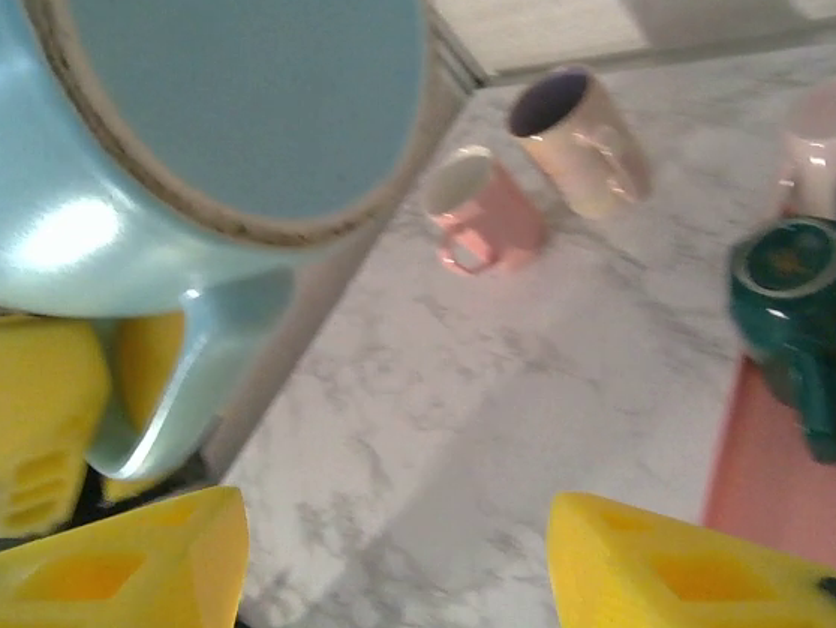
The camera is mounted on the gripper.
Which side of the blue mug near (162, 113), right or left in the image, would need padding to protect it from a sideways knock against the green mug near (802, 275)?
right

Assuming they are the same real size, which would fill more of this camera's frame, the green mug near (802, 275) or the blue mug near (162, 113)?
the blue mug

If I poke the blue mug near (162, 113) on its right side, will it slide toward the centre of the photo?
no

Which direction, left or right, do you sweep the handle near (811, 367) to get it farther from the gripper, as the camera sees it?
right

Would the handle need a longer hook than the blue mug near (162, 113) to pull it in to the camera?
yes

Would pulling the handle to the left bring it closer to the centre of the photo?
yes

